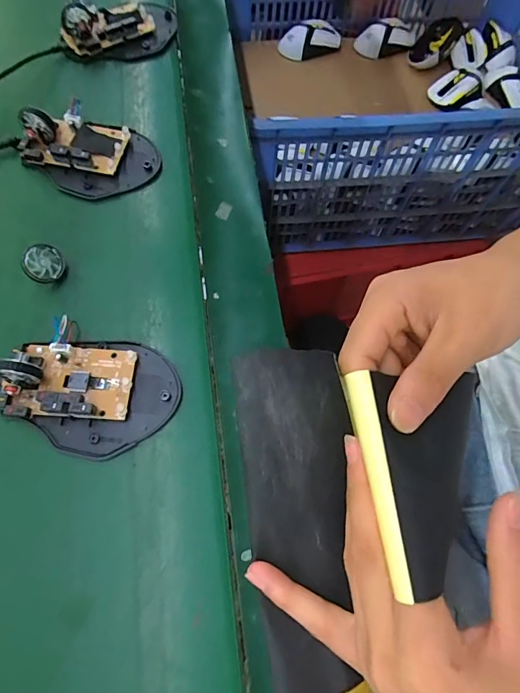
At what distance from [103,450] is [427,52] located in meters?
0.897

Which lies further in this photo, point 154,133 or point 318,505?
point 154,133

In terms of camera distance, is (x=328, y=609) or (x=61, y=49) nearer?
(x=328, y=609)

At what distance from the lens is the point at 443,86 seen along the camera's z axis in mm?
732

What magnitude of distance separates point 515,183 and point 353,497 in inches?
28.92

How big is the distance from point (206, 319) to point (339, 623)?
0.629 ft

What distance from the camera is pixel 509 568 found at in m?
0.180

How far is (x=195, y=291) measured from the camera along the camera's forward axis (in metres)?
0.293

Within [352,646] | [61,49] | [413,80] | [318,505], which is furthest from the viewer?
[413,80]

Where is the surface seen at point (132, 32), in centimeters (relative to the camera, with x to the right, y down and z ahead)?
(-11.6, -28.6, 37.6)

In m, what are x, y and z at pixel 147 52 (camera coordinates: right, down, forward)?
(-0.103, -0.270, 0.380)

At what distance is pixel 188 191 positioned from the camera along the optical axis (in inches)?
12.78

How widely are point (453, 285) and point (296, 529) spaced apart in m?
0.155

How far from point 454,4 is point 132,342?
38.50 inches

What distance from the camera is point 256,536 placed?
227 millimetres

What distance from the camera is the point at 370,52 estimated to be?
0.783 m

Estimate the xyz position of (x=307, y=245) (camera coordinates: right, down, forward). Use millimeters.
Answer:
(94, -202, 825)

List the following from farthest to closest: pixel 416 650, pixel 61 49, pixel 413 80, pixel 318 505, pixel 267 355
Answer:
pixel 413 80
pixel 61 49
pixel 267 355
pixel 318 505
pixel 416 650

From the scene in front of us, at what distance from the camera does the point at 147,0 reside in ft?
1.331

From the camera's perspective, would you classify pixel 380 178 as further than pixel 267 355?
Yes

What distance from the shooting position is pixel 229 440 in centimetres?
25.4

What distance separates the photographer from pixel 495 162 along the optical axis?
0.676 m

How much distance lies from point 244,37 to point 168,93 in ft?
1.953
